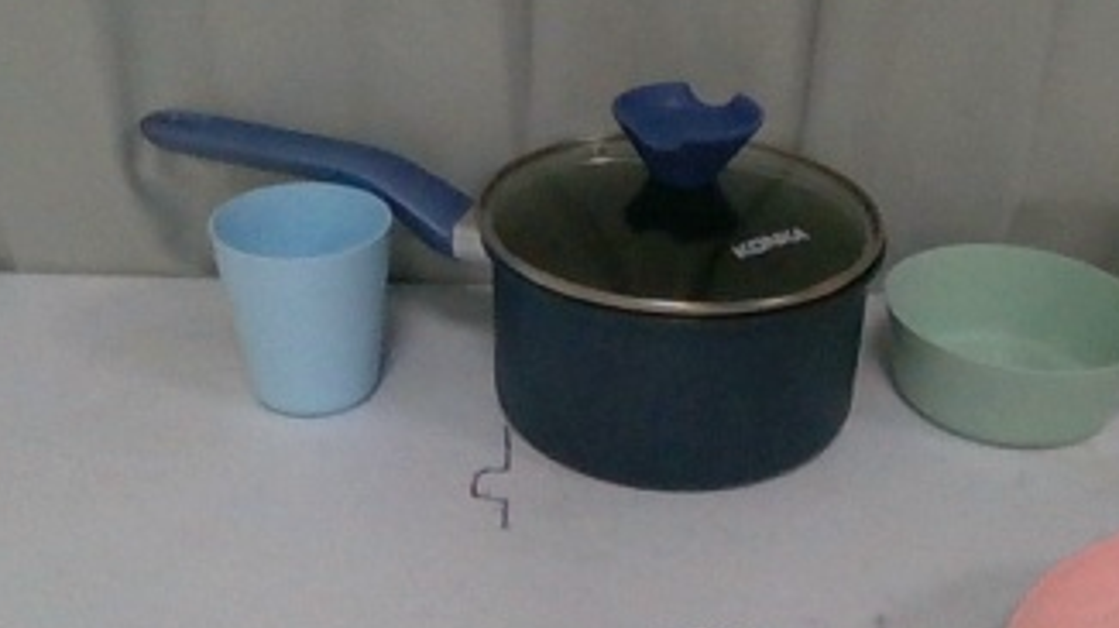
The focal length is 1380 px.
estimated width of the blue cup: 6.3 cm.
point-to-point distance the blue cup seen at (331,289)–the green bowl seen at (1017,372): 28.4 cm.
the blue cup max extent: 10.2 cm.
